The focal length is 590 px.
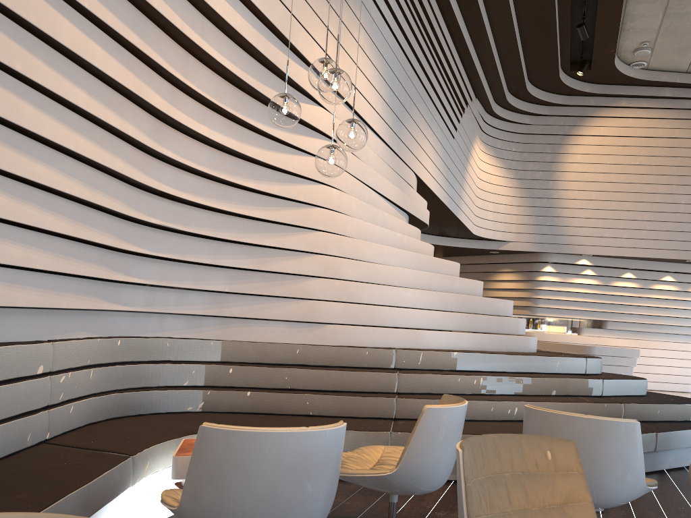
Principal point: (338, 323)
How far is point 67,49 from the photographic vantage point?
2.47m

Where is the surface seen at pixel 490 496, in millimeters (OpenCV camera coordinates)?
(518, 590, 2023)

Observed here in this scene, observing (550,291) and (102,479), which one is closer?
(102,479)

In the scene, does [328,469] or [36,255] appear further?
[36,255]

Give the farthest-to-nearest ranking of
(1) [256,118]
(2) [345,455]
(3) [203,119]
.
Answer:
(1) [256,118] → (3) [203,119] → (2) [345,455]

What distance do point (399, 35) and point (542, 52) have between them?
5090 mm

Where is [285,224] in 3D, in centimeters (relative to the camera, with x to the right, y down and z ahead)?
(-41, -75, 453)

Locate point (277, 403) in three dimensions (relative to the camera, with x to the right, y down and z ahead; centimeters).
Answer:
(-46, 60, 442)

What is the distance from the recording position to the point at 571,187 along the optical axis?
38.7 feet

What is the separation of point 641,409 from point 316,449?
438 centimetres

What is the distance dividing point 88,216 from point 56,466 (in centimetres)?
125

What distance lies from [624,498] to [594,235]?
32.6ft

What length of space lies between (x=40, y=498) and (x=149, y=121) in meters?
1.98

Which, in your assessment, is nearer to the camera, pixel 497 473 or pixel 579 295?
pixel 497 473

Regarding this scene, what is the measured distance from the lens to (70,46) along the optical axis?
8.04 feet

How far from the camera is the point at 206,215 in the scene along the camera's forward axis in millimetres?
3996

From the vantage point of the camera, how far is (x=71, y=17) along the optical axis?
2446mm

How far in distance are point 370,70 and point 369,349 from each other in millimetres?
2492

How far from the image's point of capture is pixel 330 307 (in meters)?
4.74

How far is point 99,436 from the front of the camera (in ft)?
11.0

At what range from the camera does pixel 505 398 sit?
497 cm

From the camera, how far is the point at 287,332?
182 inches

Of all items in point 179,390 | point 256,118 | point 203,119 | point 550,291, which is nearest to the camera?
point 203,119
